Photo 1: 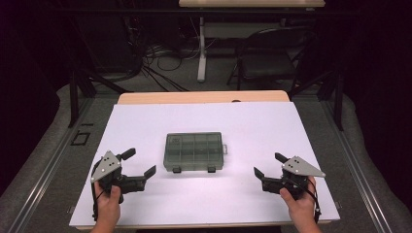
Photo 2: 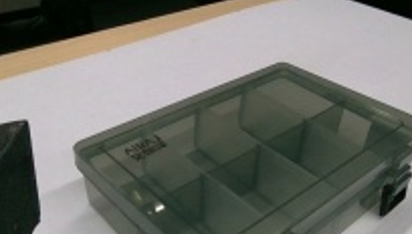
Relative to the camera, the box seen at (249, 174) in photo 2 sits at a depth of 29 cm.
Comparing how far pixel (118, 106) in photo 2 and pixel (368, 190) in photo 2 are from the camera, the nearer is pixel (368, 190) in photo 2.
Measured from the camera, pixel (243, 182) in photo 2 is 29 cm away.
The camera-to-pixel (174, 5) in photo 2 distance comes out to 124 cm.
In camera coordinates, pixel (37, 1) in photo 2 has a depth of 168 cm.
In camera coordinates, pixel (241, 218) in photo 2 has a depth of 24 cm.
